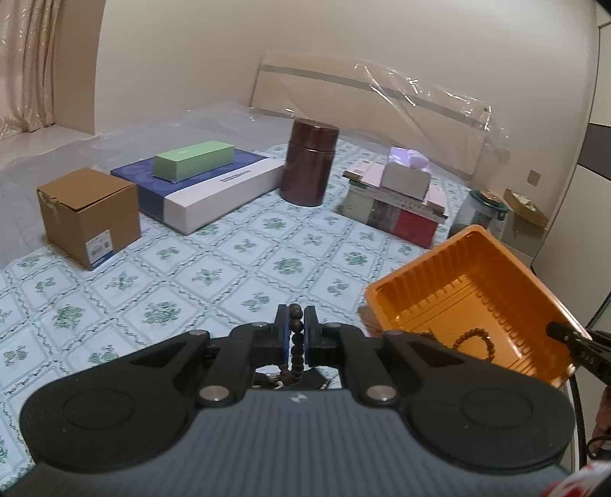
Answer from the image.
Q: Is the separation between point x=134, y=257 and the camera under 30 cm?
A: no
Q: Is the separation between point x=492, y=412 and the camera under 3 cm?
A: no
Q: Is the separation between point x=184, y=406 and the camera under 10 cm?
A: yes
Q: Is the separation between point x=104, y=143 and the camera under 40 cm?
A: no
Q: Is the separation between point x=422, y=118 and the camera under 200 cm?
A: yes
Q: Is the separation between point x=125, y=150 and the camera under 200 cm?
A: yes
